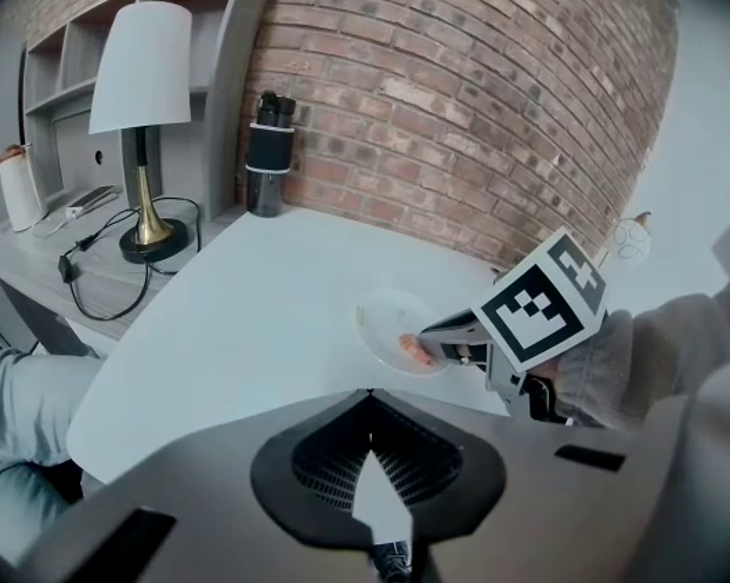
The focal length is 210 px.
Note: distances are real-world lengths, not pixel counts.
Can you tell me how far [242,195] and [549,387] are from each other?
66.8 centimetres

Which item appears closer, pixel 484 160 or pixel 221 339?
pixel 221 339

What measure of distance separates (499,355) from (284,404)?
0.184m

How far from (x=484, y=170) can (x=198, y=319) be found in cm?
67.4

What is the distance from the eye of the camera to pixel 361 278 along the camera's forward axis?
0.353 meters

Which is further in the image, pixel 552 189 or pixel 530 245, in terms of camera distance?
pixel 530 245

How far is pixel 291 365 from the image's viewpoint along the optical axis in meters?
0.200

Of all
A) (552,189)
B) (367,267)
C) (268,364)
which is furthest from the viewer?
(552,189)

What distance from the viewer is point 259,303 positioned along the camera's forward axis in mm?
247

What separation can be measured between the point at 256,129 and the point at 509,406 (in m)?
0.550

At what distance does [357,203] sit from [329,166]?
118mm

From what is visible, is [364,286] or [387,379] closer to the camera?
[387,379]

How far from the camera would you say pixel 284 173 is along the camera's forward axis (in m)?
0.386

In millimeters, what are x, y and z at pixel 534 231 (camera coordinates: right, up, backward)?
(572, 205, -575)

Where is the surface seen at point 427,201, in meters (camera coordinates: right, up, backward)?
(0.169, 0.245, -0.524)

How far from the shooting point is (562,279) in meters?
0.090

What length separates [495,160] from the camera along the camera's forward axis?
0.447 m

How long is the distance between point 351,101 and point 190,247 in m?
0.452

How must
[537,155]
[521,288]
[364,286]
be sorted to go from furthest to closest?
1. [537,155]
2. [364,286]
3. [521,288]

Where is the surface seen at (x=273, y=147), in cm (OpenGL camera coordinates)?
(-17.7, 27.6, -33.6)

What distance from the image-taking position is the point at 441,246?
60.7cm

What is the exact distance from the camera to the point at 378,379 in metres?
0.216

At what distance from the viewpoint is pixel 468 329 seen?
186mm
